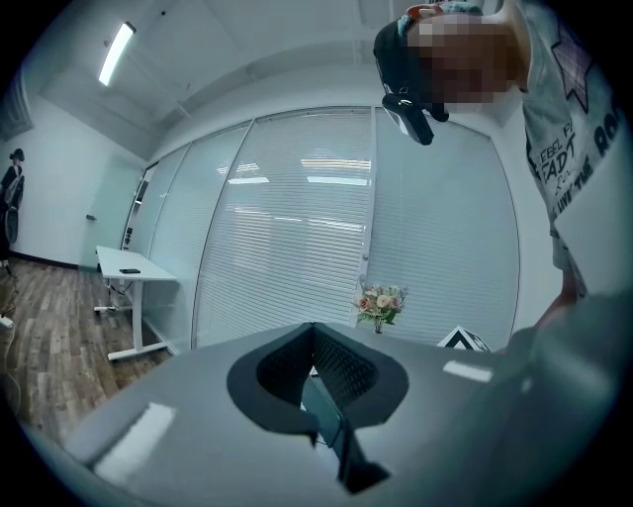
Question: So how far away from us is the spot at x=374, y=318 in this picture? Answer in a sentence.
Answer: The depth is 0.447 metres.

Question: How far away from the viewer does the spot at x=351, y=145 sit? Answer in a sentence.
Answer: Its depth is about 0.865 metres.

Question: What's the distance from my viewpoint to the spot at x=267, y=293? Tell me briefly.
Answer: Somewhere near 0.811 metres.

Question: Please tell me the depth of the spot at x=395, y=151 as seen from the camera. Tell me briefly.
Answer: Close to 0.791 metres.

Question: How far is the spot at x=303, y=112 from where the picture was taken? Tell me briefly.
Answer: Somewhere near 1.039 metres.

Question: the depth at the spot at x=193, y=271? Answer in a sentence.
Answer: The spot at x=193, y=271 sits about 0.977 metres away.

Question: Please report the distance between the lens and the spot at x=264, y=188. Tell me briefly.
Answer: 0.945 metres from the camera.

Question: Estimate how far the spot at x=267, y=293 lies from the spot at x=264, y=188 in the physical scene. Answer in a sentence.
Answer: It comes to 0.685 metres.

